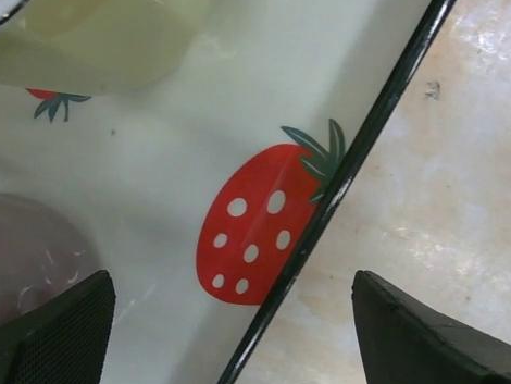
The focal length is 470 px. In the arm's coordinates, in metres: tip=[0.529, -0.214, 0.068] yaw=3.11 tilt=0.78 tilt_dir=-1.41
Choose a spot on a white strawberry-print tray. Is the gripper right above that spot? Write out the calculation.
White strawberry-print tray: pixel (185, 165)
Going straight down, the gripper lands at: (250, 262)
Error right in the image ≈ -0.025 m
Error up in the image ≈ 0.038 m
Image right, in the arm's axes = (cos(yaw), sin(yaw)) = (cos(3.11), sin(3.11)) = (-1.000, 0.032)
Image up, in the arm's axes = (-sin(yaw), cos(yaw)) = (-0.032, -1.000)
Move = error right × image right + error up × image up = -0.025 × (-1.000, 0.032) + 0.038 × (-0.032, -1.000) = (0.024, -0.039) m
Goal = tip + move = (0.529, -0.214) + (0.024, -0.039) = (0.553, -0.253) m
Distance to move = √(0.024² + (-0.039)²) = 0.046 m
Lined up (within 0.02 m)? 0.046 ≥ 0.02, so no
